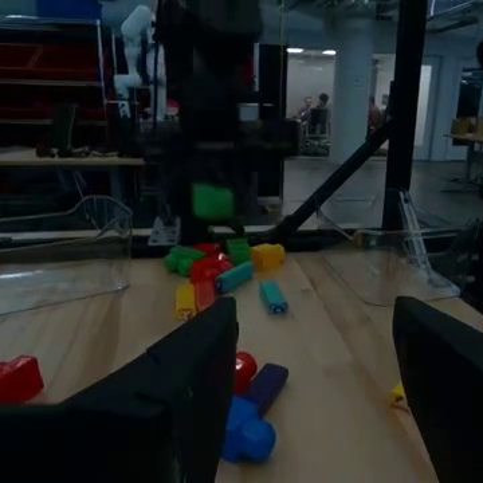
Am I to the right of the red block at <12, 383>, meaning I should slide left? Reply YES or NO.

YES

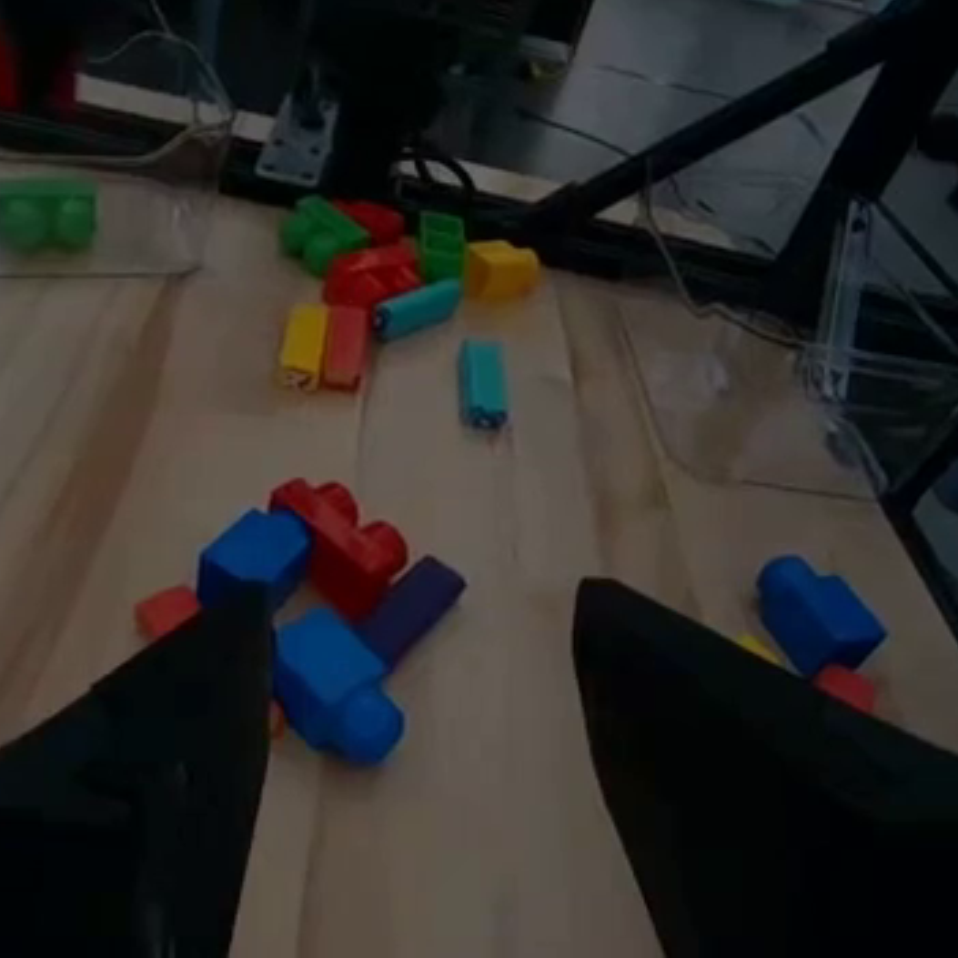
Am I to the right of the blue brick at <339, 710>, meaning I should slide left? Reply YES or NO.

YES

